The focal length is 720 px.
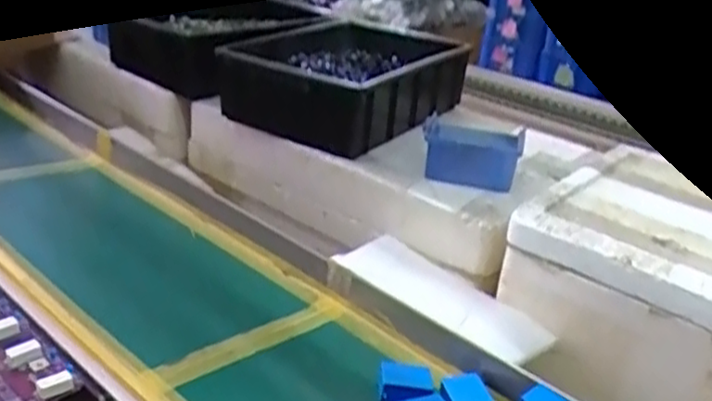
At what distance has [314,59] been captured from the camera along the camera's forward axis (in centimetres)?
84.8

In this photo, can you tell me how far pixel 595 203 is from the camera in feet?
2.105

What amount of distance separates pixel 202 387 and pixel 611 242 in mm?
335

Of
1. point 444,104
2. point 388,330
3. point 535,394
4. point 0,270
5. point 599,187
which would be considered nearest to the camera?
point 535,394

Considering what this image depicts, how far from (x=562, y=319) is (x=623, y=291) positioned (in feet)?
0.220

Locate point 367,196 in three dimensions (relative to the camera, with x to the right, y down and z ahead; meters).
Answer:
(0.012, -0.004, 0.738)

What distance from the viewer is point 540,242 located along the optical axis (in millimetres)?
601

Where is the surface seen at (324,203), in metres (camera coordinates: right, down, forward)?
(-0.034, 0.004, 0.783)

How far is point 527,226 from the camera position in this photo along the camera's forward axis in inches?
23.68

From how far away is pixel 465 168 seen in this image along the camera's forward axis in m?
0.701

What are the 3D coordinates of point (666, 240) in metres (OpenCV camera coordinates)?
(0.256, 0.033, 0.593)

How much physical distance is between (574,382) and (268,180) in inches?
15.32

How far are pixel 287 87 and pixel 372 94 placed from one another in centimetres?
8.5

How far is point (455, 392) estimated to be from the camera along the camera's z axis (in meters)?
0.494

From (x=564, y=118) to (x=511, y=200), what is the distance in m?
0.453

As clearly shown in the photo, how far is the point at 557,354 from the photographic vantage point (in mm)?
641

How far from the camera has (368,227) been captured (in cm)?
74.4

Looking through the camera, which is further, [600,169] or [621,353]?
[600,169]

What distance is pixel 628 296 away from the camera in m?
0.568

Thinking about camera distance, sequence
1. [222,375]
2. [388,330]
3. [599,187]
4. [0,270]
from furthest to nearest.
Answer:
[0,270] > [599,187] > [388,330] > [222,375]

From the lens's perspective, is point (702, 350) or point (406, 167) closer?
point (702, 350)

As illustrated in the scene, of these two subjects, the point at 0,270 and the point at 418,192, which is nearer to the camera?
the point at 418,192

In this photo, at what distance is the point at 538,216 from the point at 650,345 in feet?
0.442
